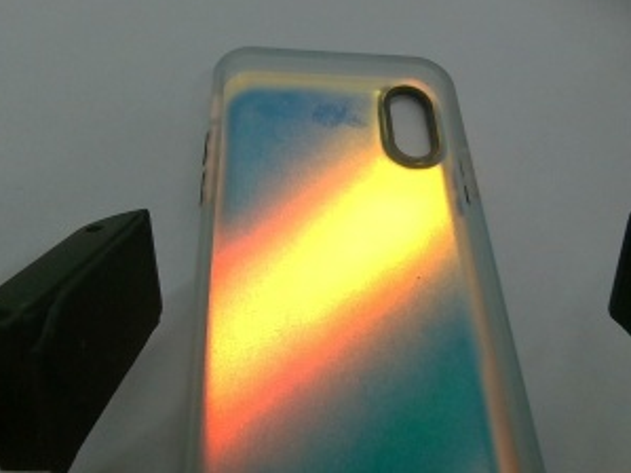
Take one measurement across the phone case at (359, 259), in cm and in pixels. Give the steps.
Physical span ≈ 7.8 cm
Opposite edges: (201, 259), (492, 259)
Span in pixels = 492 - 201 = 291 px
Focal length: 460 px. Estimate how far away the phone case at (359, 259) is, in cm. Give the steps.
Depth = focal length * physical span / span in pixels = 460 * 7.8 / 291 = 12.3 cm
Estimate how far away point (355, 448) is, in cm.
9.9
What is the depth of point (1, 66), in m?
0.14
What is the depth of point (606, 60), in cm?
18.1
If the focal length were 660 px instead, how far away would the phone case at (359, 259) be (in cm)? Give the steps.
Depth = focal length * physical span / span in pixels = 660 * 7.8 / 291 = 17.7 cm
